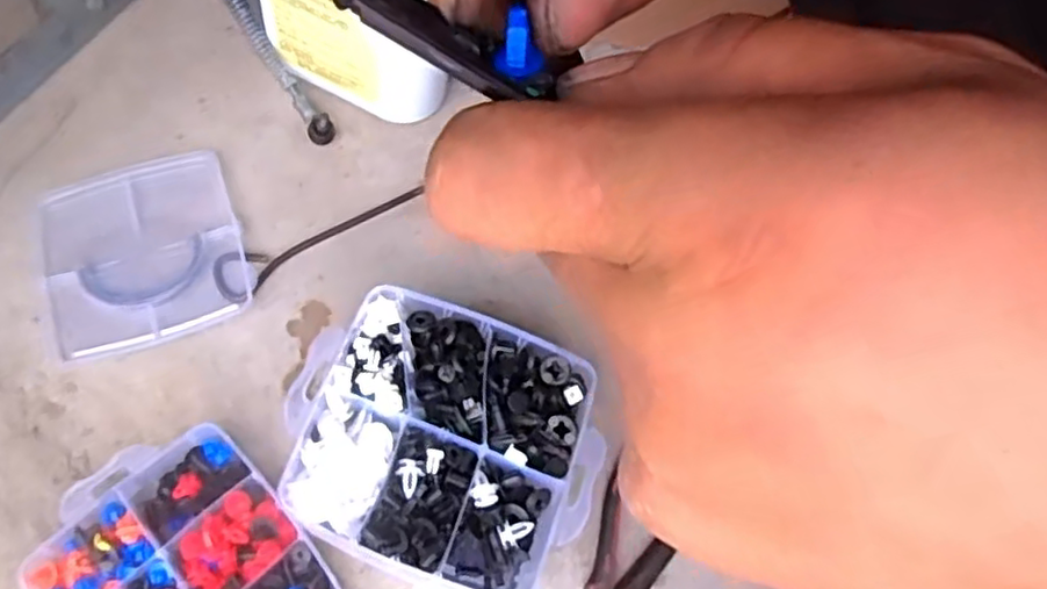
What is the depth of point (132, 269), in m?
0.603
